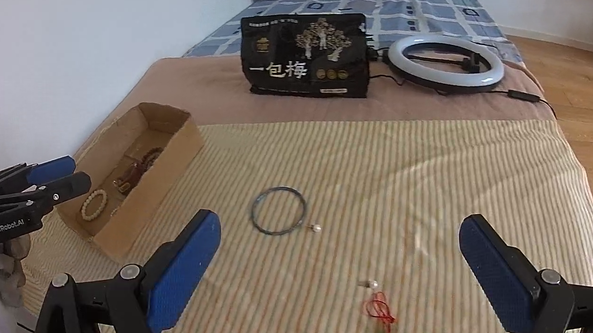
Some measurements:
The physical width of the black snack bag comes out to 149 millimeters.
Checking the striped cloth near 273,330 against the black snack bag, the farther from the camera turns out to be the black snack bag.
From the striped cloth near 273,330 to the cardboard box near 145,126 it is 448 millimeters.
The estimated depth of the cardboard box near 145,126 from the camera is 478 millimeters.
